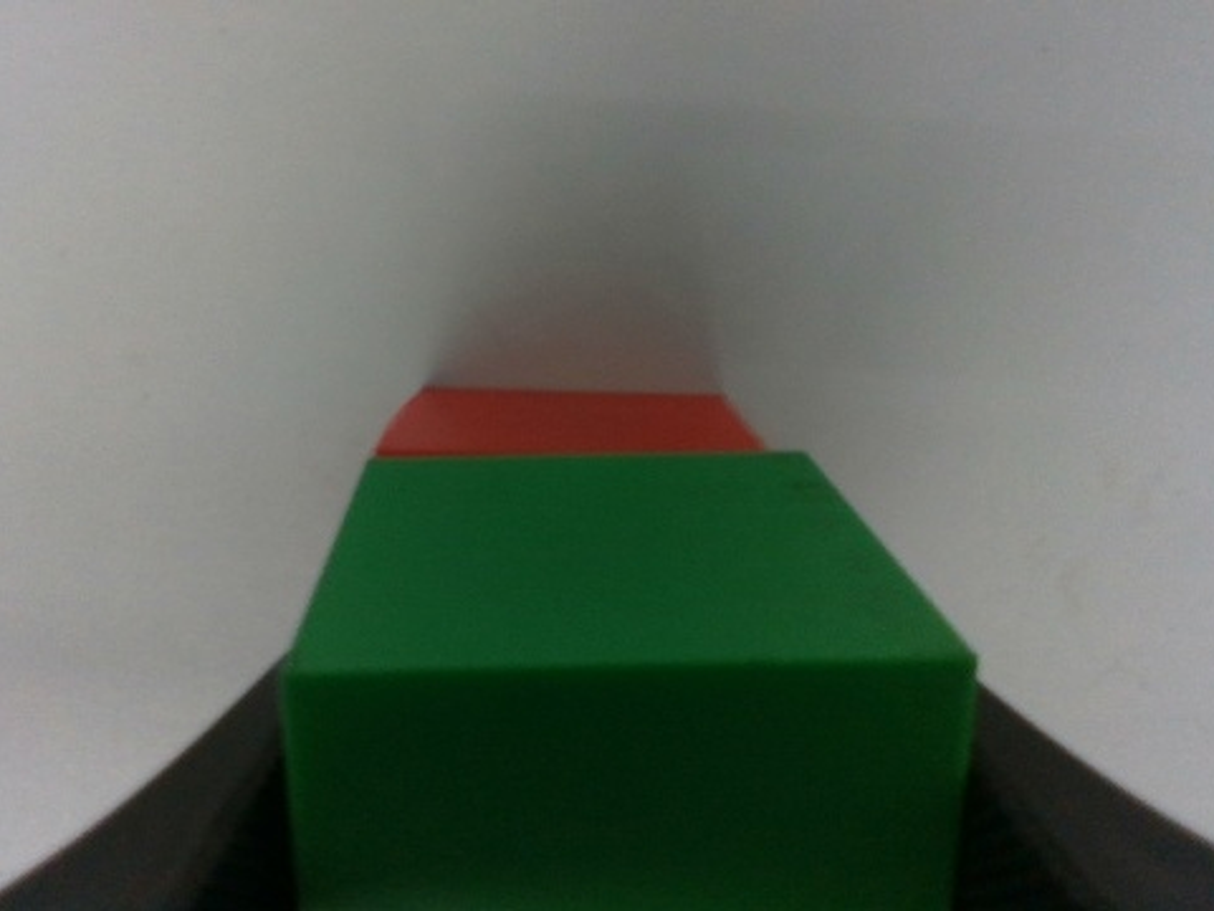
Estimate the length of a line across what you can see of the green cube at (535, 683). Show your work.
Real size: about 5.9 cm
Edges: (284, 686), (972, 679)
Size in the image = sqrt((972 - 284)^2 + (686 - 679)^2) = 688 px
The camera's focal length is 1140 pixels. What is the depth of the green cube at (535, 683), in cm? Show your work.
Distance from the camera = focal length * real size / size in the image = 1140 * 5.9 / 688 = 9.8 cm
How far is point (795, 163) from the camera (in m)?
0.177
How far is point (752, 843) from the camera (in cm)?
10.2
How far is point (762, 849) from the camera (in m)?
0.102
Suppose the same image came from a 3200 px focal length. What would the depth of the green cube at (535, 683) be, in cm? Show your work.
Distance from the camera = focal length * real size / size in the image = 3200 * 5.9 / 688 = 27.4 cm
